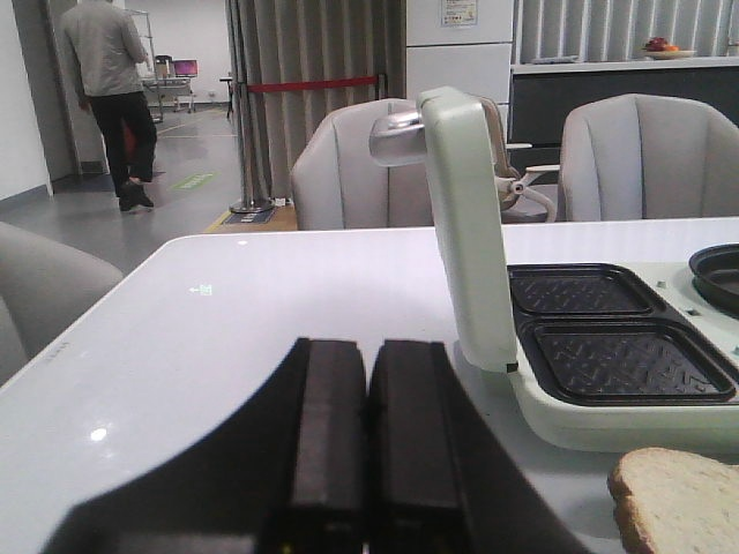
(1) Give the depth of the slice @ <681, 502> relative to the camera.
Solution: 0.300 meters
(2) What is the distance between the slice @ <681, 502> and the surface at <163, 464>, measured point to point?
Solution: 0.313 meters
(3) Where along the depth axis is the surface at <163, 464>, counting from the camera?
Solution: 0.074 meters
